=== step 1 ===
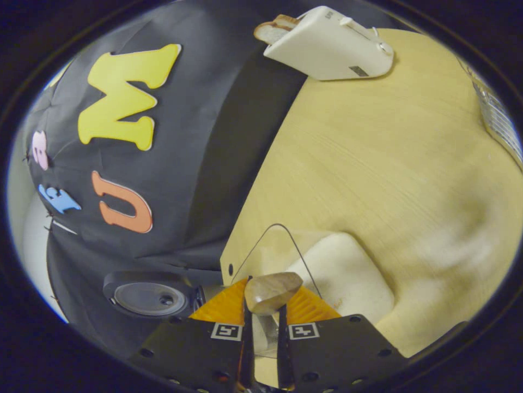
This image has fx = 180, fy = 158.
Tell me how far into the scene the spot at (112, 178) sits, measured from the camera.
Approx. 44.3 centimeters.
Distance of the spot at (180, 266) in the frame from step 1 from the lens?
Approx. 83.7 centimeters.
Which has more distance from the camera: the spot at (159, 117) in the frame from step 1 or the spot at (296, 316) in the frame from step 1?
The spot at (159, 117) in the frame from step 1.
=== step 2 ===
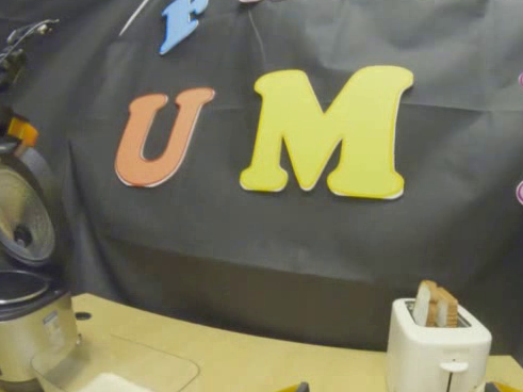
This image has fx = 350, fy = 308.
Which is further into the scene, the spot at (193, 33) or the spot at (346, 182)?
The spot at (193, 33).
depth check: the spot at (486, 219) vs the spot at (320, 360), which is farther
The spot at (320, 360).
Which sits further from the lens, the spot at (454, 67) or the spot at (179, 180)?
The spot at (179, 180).
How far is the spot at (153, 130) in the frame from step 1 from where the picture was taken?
Approx. 38.7 centimeters.
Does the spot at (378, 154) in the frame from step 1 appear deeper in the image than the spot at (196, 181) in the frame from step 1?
No.
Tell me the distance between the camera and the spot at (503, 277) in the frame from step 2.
Approx. 50.5 centimeters.
